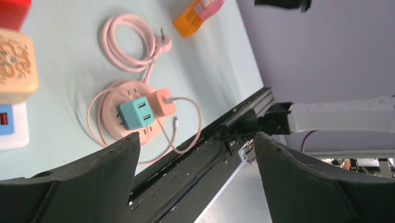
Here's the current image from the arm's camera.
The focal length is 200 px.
Prompt: Is the round socket at (122,92) located on the left relative to the gripper in this image?
A) Yes
B) No
Response: A

Prompt: Looking at the image, is the salmon adapter at (163,102) situated on the gripper's left or right?
A) left
B) right
Response: A

Prompt: Is the teal adapter at (136,114) left or right of the robot hand?
A) left
B) right
Response: A

Prompt: Is the beige cube at (16,66) located at the right of the gripper, in this picture?
A) No
B) Yes
Response: A

